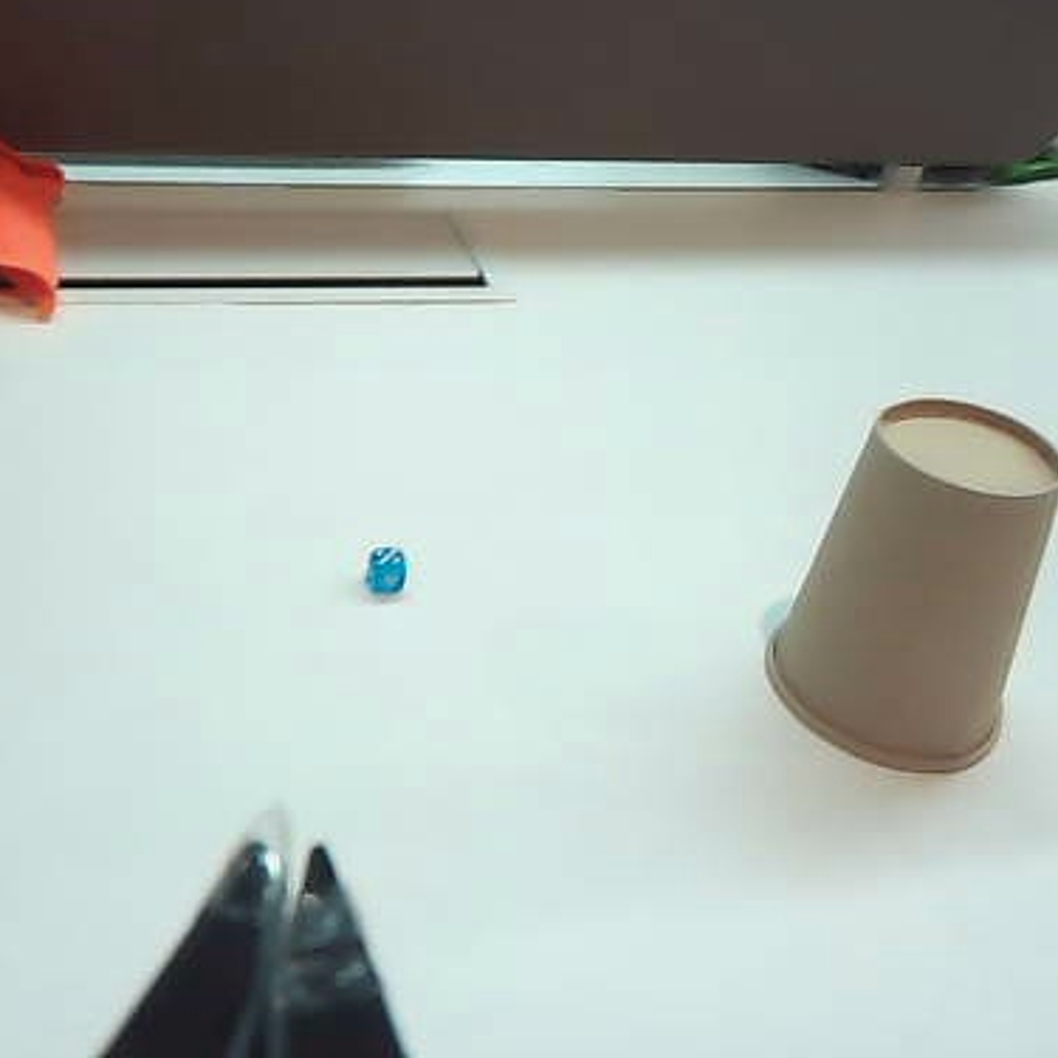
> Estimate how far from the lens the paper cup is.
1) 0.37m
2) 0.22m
1) 0.37m
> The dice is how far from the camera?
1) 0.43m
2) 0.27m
1) 0.43m
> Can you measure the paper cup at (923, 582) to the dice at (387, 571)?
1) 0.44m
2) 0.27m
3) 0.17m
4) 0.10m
3) 0.17m
